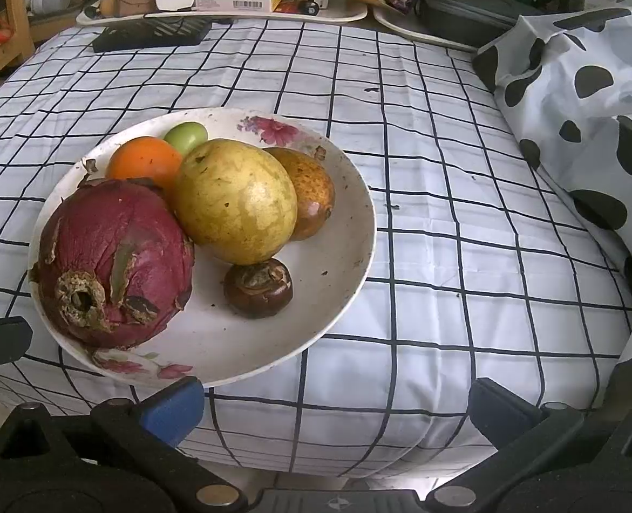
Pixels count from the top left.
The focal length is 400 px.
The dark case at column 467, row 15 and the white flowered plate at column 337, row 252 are 15 inches apart.
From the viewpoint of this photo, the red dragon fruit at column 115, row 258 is 6 inches away.
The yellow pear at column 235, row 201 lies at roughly 6 inches from the camera.
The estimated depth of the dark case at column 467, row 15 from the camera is 16 inches.
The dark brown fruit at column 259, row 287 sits 8 inches from the camera.
